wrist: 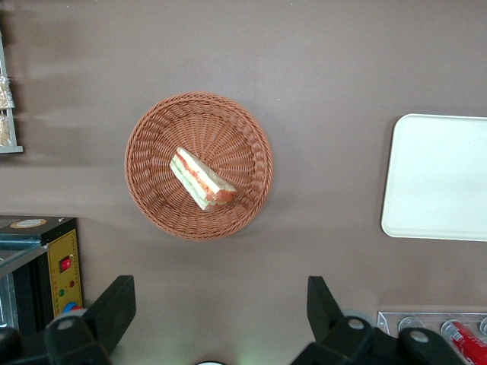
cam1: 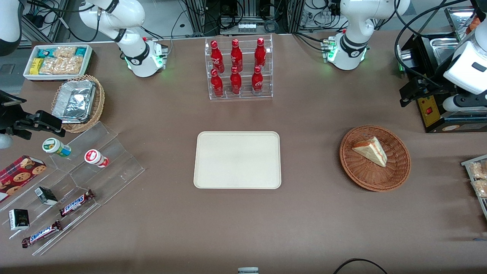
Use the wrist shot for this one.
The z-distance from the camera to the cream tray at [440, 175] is sixty-two centimetres.
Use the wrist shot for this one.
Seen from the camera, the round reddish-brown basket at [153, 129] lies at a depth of sixty centimetres.
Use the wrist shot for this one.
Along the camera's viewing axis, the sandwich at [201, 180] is fifty-four centimetres out.
